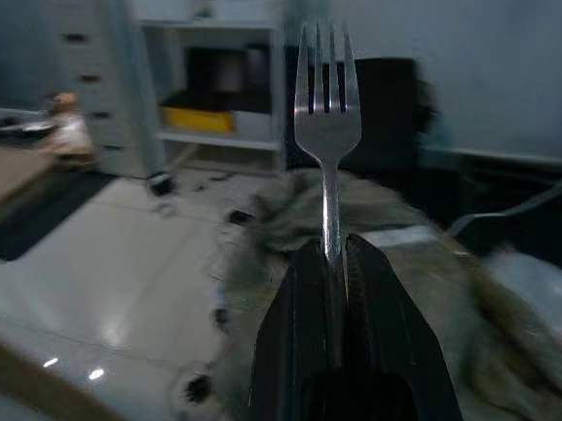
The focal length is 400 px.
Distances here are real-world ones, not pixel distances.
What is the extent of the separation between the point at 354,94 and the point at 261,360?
9.6 cm

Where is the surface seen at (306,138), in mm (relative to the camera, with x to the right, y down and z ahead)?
(8, -24, 129)

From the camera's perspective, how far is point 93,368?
1028 millimetres

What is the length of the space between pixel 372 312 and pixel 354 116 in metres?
0.07

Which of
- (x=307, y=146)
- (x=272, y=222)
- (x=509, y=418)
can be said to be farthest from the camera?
(x=272, y=222)

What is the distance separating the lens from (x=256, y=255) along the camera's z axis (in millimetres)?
670

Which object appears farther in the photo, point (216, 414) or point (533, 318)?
point (216, 414)

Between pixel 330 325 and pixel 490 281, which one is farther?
pixel 490 281

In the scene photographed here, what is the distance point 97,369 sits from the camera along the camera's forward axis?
1019 mm

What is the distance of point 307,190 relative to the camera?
2.222 feet

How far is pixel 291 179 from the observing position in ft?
2.29

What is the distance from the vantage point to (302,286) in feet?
0.27

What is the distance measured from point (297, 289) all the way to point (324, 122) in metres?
0.07

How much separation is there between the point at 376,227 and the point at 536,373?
0.29 m

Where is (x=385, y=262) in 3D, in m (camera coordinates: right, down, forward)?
(0.024, 0.012, 0.093)

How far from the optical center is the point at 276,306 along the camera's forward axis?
0.276ft

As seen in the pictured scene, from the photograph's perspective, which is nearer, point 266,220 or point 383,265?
point 383,265

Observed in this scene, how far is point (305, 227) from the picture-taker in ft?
2.18

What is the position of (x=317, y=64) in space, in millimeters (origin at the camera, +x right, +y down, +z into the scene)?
(13, -55, 147)

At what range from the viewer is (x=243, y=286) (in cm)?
63.9

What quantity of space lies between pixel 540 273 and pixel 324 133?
933 mm

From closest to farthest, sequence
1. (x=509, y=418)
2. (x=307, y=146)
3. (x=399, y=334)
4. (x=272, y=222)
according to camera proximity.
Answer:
(x=399, y=334) → (x=307, y=146) → (x=509, y=418) → (x=272, y=222)

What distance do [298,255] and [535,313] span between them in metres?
0.62
